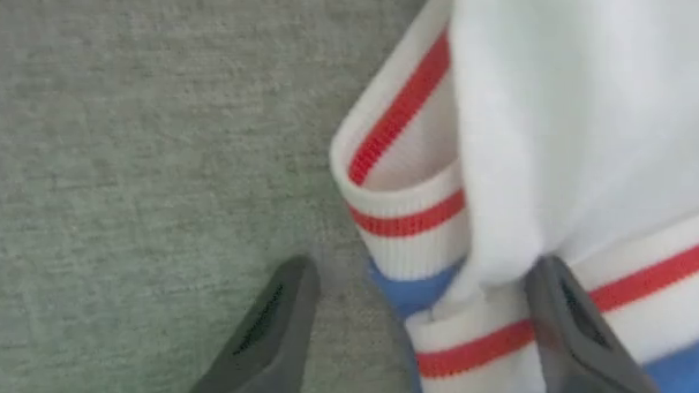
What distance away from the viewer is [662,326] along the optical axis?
10.2cm

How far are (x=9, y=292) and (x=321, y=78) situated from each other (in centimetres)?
5.7

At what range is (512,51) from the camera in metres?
0.09

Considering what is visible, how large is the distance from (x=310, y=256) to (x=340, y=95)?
0.03 meters

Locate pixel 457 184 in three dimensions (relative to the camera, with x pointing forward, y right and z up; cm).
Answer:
(8.9, 1.7, 0.2)

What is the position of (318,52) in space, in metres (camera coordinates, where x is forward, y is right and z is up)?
(0.086, -0.004, 0.021)

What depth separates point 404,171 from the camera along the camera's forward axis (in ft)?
0.29

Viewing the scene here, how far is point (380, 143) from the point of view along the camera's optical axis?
0.09 metres

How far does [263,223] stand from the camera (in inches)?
3.54

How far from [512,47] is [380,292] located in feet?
0.14

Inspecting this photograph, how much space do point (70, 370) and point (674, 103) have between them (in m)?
0.11

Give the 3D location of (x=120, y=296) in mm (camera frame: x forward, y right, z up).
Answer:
(90, -35, -16)

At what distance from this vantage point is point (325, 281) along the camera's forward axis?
0.09 m

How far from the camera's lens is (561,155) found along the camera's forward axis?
0.295 ft

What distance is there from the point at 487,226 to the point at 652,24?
4.1cm

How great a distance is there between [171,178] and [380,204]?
0.103 ft

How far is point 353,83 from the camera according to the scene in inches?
3.43

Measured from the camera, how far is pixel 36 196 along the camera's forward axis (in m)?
0.09
